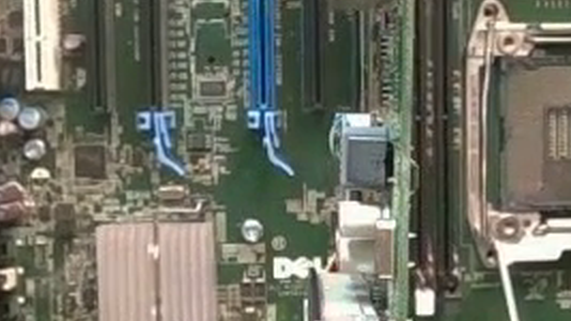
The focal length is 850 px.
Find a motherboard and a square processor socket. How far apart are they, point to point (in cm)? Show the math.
Motherboard: at (206, 120), depth: about 32.2 cm
Square processor socket: at (561, 105), depth: about 32.2 cm
Gap across the image: about 13.6 cm
Depth gap = 32.2 - 32.2 = 0.0 cm
Straight-line distance = sqrt(gap across the image^2 + depth gap^2) = sqrt(13.6^2 + 0.0^2) = 13.6 cm
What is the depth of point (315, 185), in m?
0.324
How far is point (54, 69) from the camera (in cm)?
31.0
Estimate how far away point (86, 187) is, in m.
0.322
